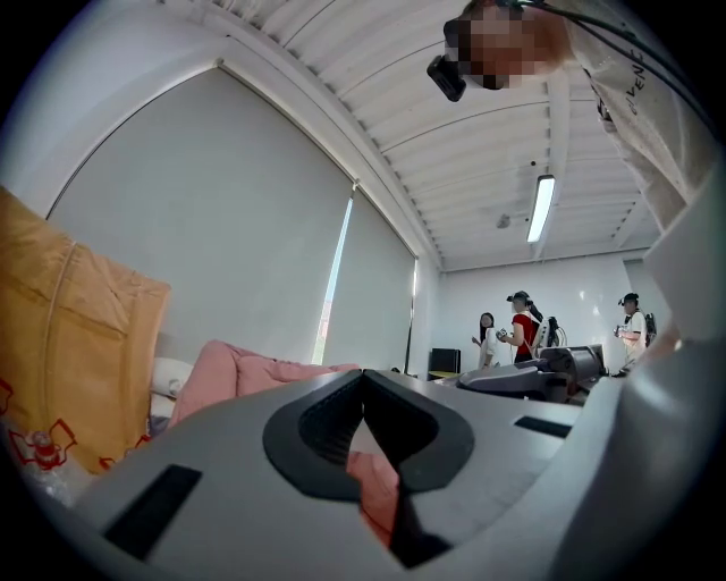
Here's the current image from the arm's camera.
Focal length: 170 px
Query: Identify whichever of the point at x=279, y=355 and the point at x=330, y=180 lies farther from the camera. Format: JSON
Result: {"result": "point at x=330, y=180"}
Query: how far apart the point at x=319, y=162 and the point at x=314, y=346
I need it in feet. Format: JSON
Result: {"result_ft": 4.9}
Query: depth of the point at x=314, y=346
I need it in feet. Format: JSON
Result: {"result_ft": 3.6}
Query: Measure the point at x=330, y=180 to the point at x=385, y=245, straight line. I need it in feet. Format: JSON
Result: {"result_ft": 3.2}
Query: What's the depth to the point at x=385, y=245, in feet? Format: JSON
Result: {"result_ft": 6.7}
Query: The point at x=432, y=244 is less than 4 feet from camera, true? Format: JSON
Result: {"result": false}
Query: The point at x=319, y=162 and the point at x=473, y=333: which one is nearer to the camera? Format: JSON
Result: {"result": "point at x=319, y=162"}
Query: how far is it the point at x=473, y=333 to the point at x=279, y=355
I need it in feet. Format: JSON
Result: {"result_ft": 10.4}
